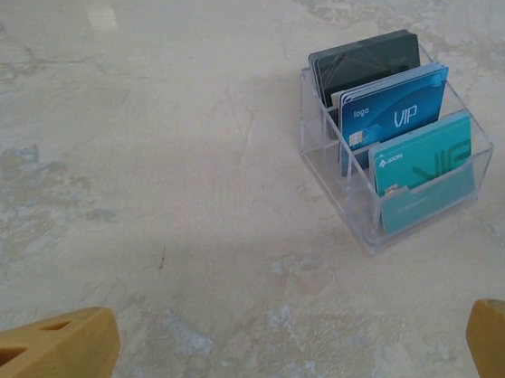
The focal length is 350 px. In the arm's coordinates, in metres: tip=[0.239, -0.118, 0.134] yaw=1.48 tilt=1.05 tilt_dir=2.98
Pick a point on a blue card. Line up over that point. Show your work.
Blue card: at (396, 104)
Spot straight below the gripper: (260, 373)
Offset right in the picture ≈ 0.079 m
Offset up in the picture ≈ 0.157 m
Picture right, in the arm's axes = (cos(yaw), sin(yaw)) = (cos(1.48), sin(1.48)) = (0.091, 0.996)
Picture up, in the arm's axes = (-sin(yaw), cos(yaw)) = (-0.996, 0.091)
Move = offset right × picture right + offset up × picture up = 0.079 × (0.091, 0.996) + 0.157 × (-0.996, 0.091) = (-0.149, 0.093) m
New position = tip + move = (0.239, -0.118) + (-0.149, 0.093) = (0.090, -0.025) m
Distance to move = √((-0.149)² + 0.093²) = 0.176 m
Lined up to begin with (within 0.02 m)? 0.176 ≥ 0.02, so no
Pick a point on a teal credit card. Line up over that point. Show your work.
Teal credit card: at (419, 156)
Spot straight below the gripper: (260, 373)
Offset right in the picture ≈ 0.095 m
Offset up in the picture ≈ 0.125 m
Picture right, in the arm's axes = (cos(yaw), sin(yaw)) = (cos(1.48), sin(1.48)) = (0.091, 0.996)
Picture up, in the arm's axes = (-sin(yaw), cos(yaw)) = (-0.996, 0.091)
Move = offset right × picture right + offset up × picture up = 0.095 × (0.091, 0.996) + 0.125 × (-0.996, 0.091) = (-0.116, 0.106) m
New position = tip + move = (0.239, -0.118) + (-0.116, 0.106) = (0.123, -0.012) m
Distance to move = √((-0.116)² + 0.106²) = 0.157 m
Lined up to begin with (within 0.02 m)? 0.157 ≥ 0.02, so no
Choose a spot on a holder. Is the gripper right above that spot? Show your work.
Holder: at (404, 210)
Spot straight below the gripper: (260, 373)
Offset right in the picture ≈ 0.086 m
Offset up in the picture ≈ 0.094 m
Picture right, in the arm's axes = (cos(yaw), sin(yaw)) = (cos(1.48), sin(1.48)) = (0.091, 0.996)
Picture up, in the arm's axes = (-sin(yaw), cos(yaw)) = (-0.996, 0.091)
Move = offset right × picture right + offset up × picture up = 0.086 × (0.091, 0.996) + 0.094 × (-0.996, 0.091) = (-0.086, 0.094) m
New position = tip + move = (0.239, -0.118) + (-0.086, 0.094) = (0.153, -0.024) m
Distance to move = √((-0.086)² + 0.094²) = 0.127 m
Lined up (within 0.02 m)? 0.127 ≥ 0.02, so no
